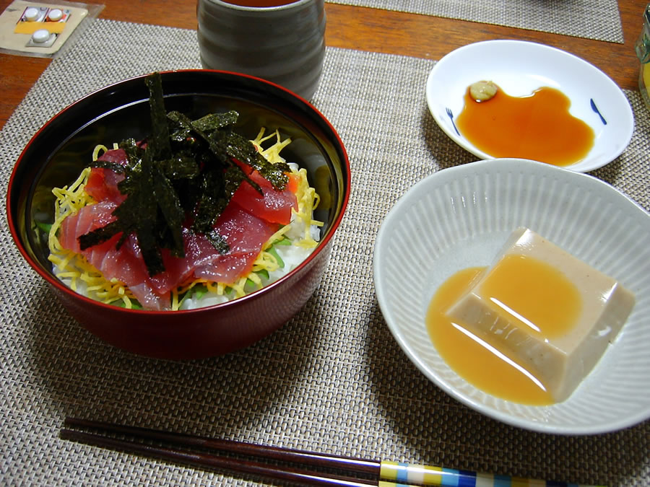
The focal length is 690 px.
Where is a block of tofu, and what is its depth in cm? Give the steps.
Pixel: (545, 310)
Endpoints: (477, 277), (610, 342)
Size in the image = sqrt((610 - 477)^2 + (342 - 277)^2) = 148 px
True size: about 5.8 cm
Depth = focal length * true size / size in the image = 690 * 5.8 / 148 = 27.0 cm
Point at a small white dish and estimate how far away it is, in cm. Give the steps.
Pixel: (527, 79)
Endpoints: (433, 67), (633, 115)
Size in the image = sqrt((633 - 433)^2 + (115 - 67)^2) = 206 px
True size: about 11.4 cm
Depth = focal length * true size / size in the image = 690 * 11.4 / 206 = 38.2 cm
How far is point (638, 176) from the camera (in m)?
0.35
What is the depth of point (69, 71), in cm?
39.4
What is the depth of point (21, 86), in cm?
38.2
